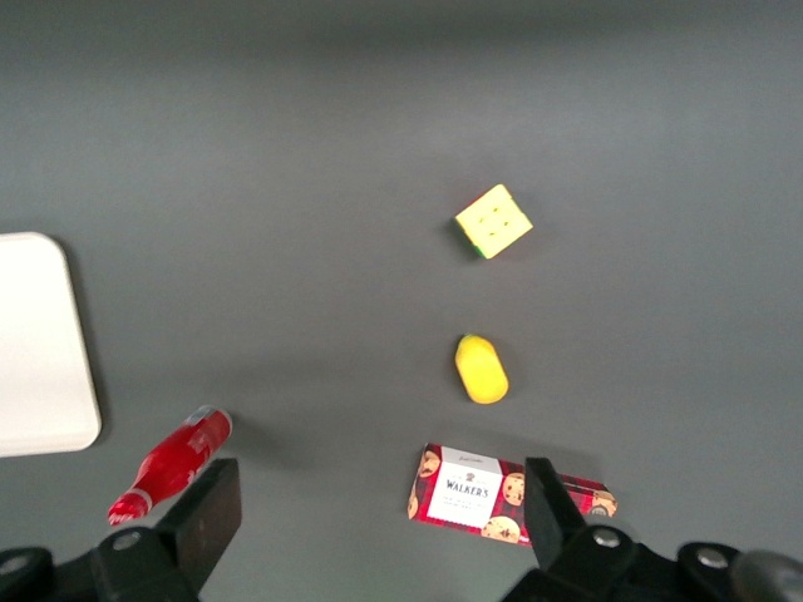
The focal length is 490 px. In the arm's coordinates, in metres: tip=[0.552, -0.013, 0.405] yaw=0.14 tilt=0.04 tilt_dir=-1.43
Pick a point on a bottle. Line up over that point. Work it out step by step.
Bottle: at (168, 469)
Spot straight below the gripper: (400, 287)
Offset right in the picture: about -0.233 m
Offset up in the picture: about -0.162 m
Picture right, in the arm's axes = (cos(yaw), sin(yaw)) = (cos(0.14), sin(0.14)) = (0.990, 0.140)
Picture up, in the arm's axes = (-sin(yaw), cos(yaw)) = (-0.140, 0.990)
Move = offset right * picture right + offset up * picture up = -0.233 * (0.990, 0.140) + (-0.162) * (-0.140, 0.990) = (-0.208, -0.193) m
New position = tip + move = (0.552, -0.013) + (-0.208, -0.193) = (0.344, -0.206) m
Distance to move = sqrt((-0.208)^2 + (-0.193)^2) = 0.284 m
Lined up already (within 0.02 m)? 0.284 >= 0.02, so no
